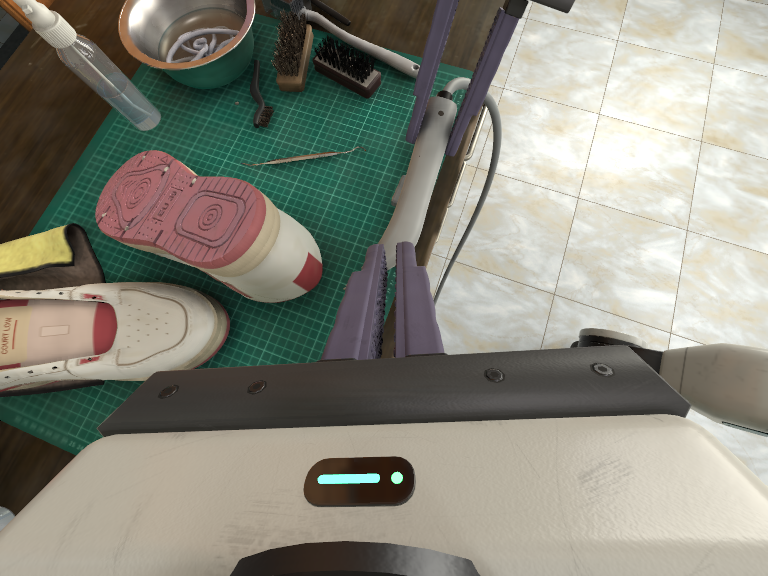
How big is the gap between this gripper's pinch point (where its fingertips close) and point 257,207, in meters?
0.116

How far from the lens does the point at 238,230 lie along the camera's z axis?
9.04 inches

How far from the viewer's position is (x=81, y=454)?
0.205ft

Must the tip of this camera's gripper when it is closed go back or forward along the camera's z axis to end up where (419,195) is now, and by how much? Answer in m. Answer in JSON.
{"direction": "forward", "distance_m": 0.091}

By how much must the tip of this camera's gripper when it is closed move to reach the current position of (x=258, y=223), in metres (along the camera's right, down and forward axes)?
(-0.103, -0.030, 0.024)

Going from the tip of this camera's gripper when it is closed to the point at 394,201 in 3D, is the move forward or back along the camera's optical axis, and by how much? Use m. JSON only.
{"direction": "forward", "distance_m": 0.102}

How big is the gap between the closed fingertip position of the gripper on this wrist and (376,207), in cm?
17.5

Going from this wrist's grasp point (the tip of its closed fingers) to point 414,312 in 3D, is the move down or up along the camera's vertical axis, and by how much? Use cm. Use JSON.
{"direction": "down", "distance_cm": 3.0}

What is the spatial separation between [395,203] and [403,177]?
3.0cm

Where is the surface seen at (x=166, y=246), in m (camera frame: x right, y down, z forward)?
(-0.185, -0.035, 0.253)

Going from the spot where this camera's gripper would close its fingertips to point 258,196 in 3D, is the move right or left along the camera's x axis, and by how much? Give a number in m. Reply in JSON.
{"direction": "left", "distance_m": 0.106}

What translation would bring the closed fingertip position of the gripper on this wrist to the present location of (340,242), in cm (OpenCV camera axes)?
(-5.7, -3.4, 14.7)

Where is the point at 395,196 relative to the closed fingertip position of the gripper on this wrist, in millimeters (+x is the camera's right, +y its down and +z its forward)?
(6, -75, 102)

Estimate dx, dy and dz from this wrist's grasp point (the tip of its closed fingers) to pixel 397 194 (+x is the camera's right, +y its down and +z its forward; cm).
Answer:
(0.8, -7.7, 10.2)

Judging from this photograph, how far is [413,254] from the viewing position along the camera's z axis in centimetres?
18.1

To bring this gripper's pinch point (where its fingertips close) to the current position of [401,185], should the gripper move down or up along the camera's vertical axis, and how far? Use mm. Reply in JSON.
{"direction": "up", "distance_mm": 87}

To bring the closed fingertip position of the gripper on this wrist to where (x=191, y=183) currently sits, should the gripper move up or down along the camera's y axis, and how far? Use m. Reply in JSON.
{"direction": "up", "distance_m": 0.076}

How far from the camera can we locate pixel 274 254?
25.6 centimetres
